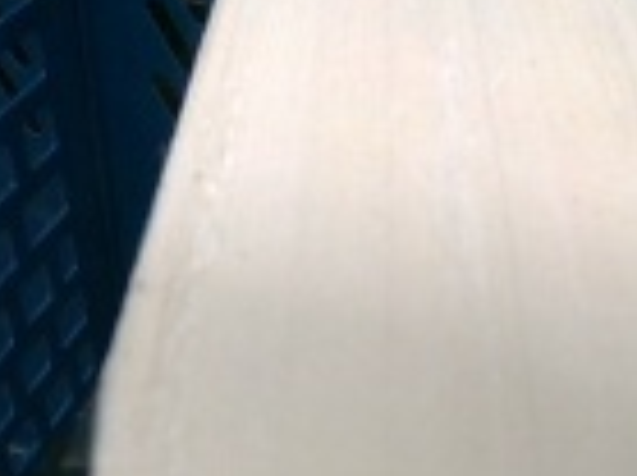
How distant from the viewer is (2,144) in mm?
217

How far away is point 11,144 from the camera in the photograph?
0.220 m

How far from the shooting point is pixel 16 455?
0.814ft

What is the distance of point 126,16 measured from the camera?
226mm

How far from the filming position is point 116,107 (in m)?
0.239

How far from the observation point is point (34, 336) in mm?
244

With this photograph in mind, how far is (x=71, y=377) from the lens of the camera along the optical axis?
0.868ft
